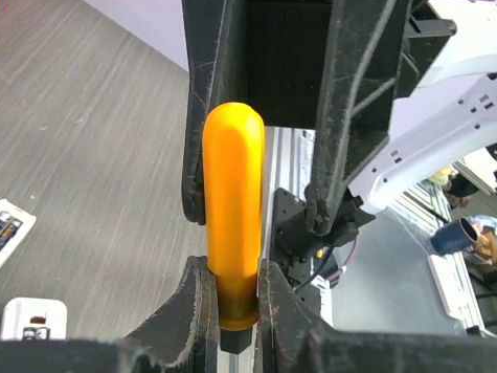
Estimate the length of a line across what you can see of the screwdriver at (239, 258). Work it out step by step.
Actual size: about 1.6 cm
Opposite edges: (207, 258), (258, 258)
Size in pixels = 258 - 207 = 51 px
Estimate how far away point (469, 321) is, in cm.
82.2
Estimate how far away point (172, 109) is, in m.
0.62
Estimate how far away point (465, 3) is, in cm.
28.4
